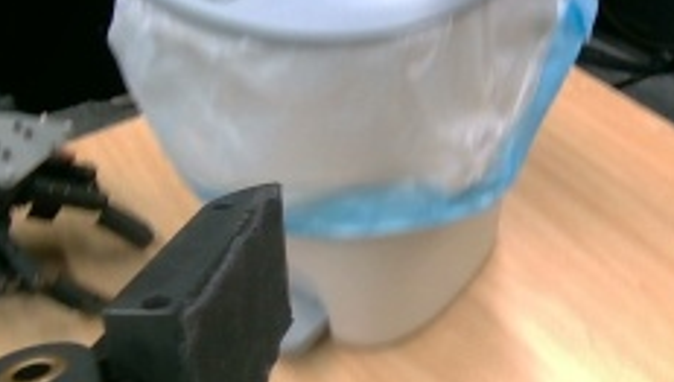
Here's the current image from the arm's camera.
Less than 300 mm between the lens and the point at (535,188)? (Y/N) N
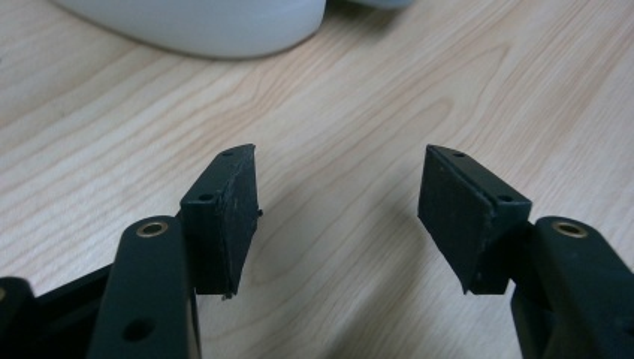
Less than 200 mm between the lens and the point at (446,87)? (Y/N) Y
